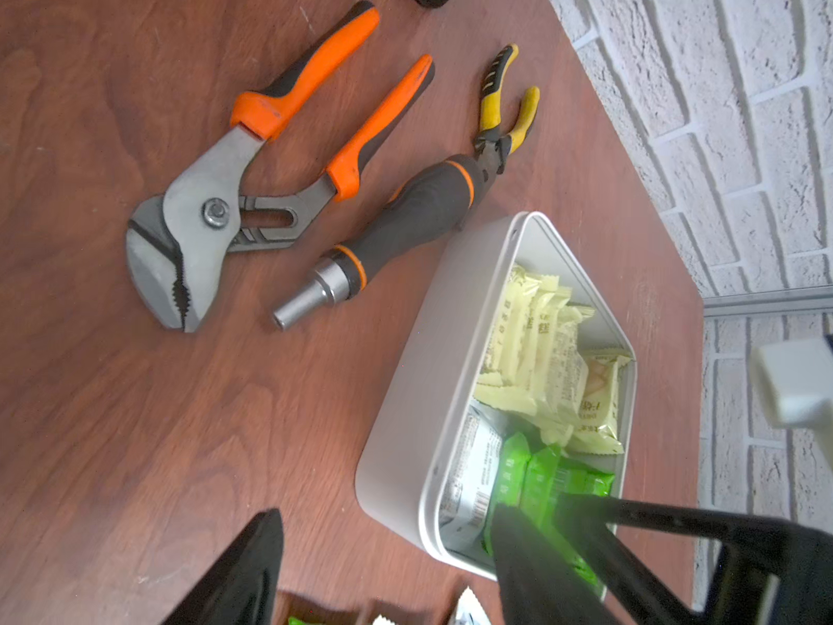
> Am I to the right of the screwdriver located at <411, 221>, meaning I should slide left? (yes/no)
no
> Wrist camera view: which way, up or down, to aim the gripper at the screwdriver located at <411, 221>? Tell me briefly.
Up, in its own frame.
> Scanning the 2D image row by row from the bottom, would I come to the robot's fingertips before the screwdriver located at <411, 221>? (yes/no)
Yes.
